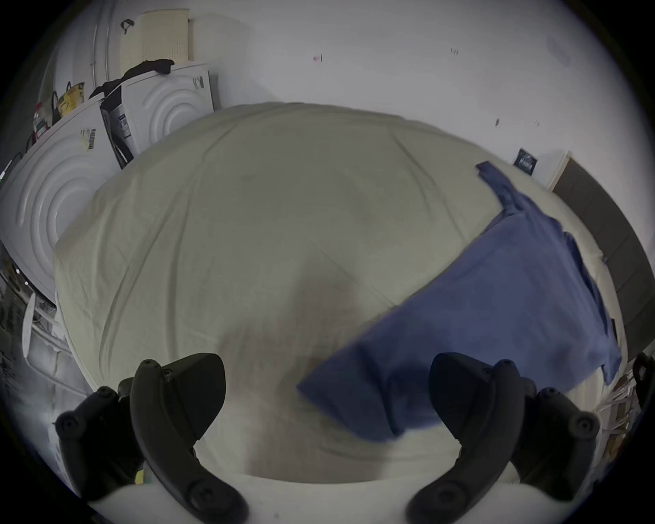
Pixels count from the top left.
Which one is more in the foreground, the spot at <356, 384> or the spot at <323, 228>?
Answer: The spot at <356, 384> is closest.
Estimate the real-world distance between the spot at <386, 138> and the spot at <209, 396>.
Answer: I'd say 19.8 inches.
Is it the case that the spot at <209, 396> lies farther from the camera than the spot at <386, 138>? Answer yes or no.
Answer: no
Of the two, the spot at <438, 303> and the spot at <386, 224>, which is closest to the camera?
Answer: I'd say the spot at <438, 303>.
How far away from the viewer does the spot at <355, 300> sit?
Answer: Approximately 5.7 inches.
